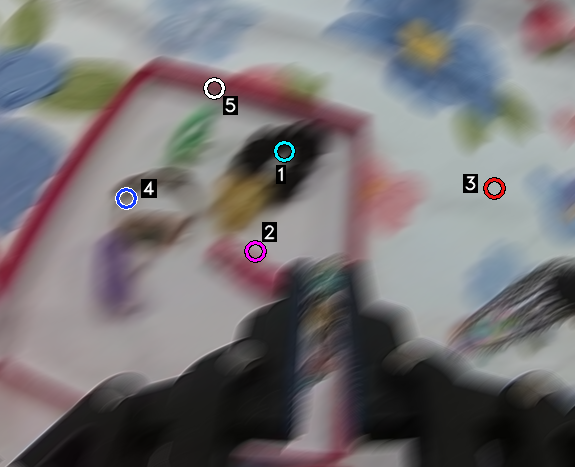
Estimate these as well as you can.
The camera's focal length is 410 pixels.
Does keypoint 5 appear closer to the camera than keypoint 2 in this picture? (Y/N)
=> N.
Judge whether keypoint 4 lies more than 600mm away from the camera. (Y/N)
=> N.
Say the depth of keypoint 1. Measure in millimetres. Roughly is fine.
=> 325mm.
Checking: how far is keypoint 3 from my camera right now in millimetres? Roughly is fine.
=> 396mm.
